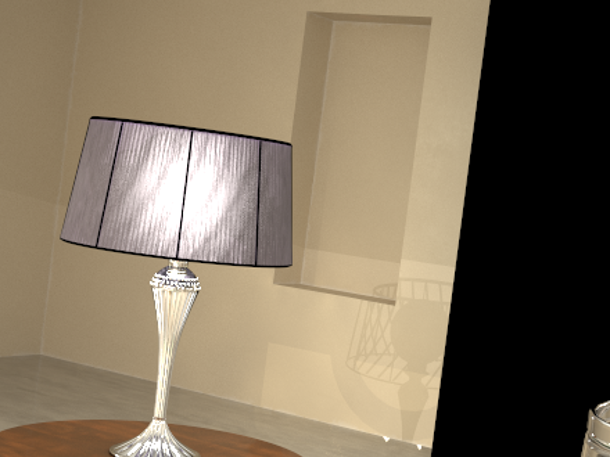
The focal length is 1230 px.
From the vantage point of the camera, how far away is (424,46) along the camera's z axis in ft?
19.3

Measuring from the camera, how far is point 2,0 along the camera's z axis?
252 inches

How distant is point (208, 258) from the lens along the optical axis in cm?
237

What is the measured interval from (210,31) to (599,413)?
18.8ft

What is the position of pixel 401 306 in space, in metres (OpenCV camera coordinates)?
(0.44, 0.36, 5.63)

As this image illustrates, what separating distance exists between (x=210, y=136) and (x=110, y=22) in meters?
4.51

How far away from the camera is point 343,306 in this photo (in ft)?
19.1

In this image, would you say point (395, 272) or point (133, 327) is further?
point (133, 327)

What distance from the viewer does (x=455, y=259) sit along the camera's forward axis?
548 cm

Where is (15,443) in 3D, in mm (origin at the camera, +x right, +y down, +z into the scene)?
(-586, 441, 2576)

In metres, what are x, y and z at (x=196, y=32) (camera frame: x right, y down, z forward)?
(-0.55, -1.00, 6.38)

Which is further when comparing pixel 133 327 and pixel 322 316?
pixel 133 327

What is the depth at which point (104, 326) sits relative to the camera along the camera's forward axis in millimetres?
6655

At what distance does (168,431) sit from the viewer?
2.60 metres

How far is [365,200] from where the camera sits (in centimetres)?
603

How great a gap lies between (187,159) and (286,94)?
3712 millimetres

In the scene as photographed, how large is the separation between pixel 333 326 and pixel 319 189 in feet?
2.47

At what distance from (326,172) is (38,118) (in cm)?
163

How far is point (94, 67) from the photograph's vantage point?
267 inches

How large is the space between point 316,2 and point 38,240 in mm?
2060

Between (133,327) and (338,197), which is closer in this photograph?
(338,197)
